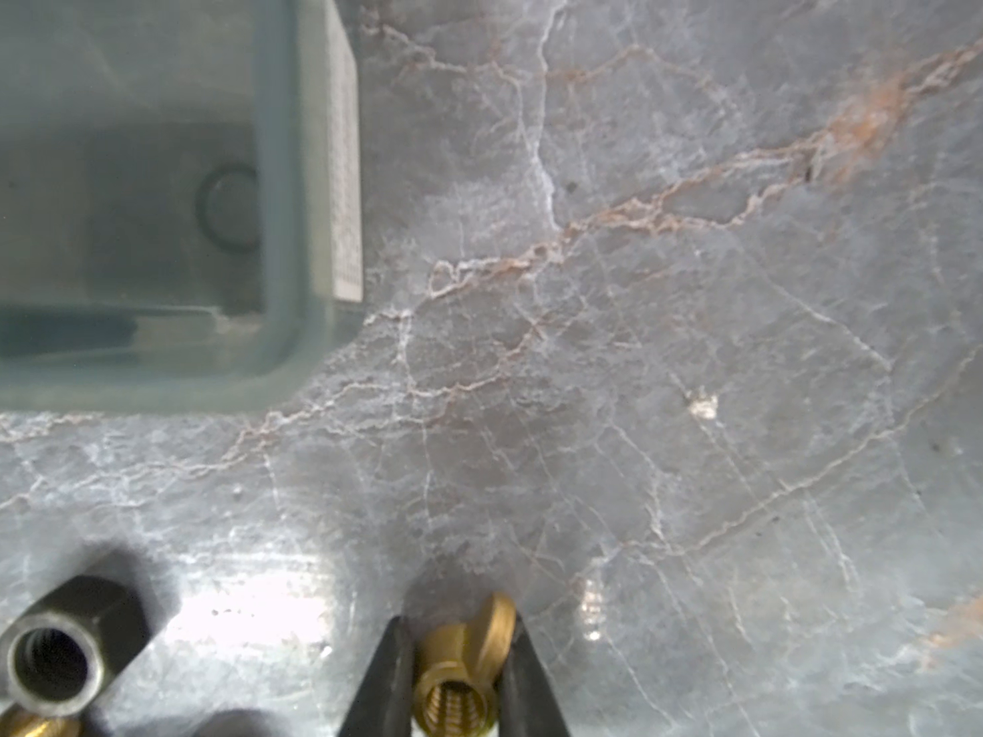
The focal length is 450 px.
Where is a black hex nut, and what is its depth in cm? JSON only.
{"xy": [82, 633], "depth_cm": 8.6}
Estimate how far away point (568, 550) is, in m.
0.095
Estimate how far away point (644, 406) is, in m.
0.092
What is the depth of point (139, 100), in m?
0.085
